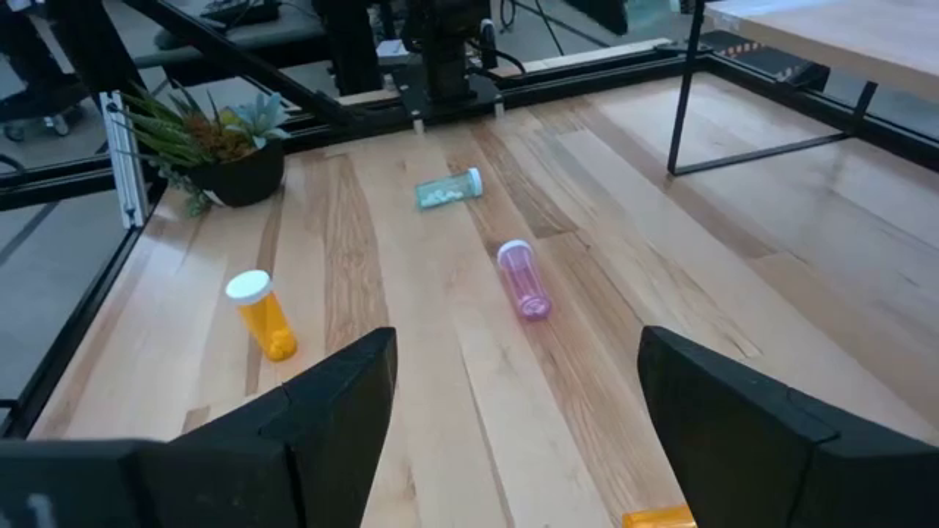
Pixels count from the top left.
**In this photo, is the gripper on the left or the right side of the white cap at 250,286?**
right

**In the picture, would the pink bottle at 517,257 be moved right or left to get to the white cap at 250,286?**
left

